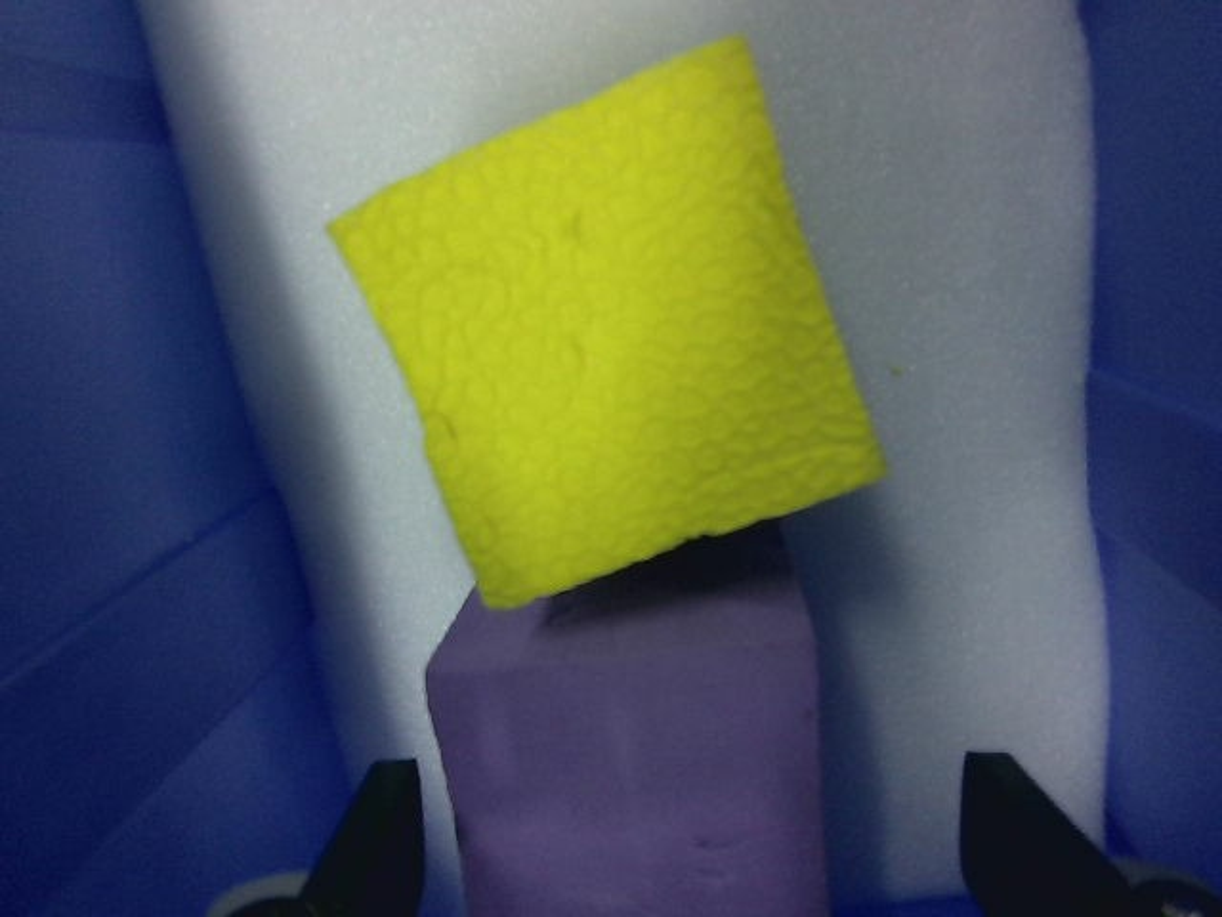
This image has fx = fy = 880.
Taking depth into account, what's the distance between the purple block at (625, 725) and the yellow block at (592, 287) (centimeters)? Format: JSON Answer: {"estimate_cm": 6.4}
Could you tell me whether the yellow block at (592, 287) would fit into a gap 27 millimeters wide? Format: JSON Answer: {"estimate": false}
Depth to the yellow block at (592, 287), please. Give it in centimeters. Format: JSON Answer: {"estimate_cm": 11.3}
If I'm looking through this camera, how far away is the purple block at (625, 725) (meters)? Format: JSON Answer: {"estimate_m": 0.130}
